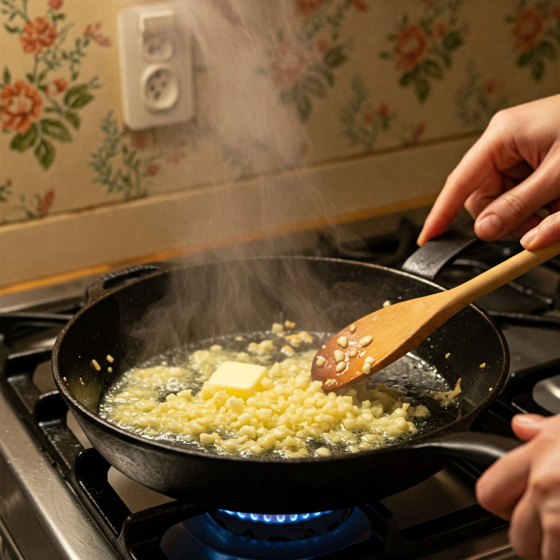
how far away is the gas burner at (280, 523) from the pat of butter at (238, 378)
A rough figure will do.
4 in
